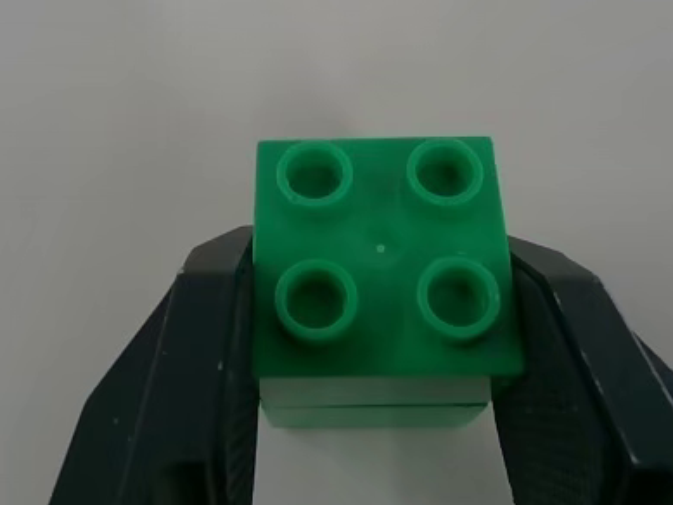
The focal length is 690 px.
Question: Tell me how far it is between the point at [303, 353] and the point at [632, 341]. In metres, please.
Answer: ~0.035 m

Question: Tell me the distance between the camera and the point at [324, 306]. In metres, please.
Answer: ~0.081 m

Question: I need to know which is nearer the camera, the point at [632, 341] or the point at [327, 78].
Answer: the point at [632, 341]

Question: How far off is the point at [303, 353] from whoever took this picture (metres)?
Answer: ~0.080 m

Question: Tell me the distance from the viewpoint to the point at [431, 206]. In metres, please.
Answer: ~0.082 m

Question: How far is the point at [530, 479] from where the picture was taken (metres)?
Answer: ~0.078 m

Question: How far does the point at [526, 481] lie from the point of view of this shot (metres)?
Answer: ~0.079 m

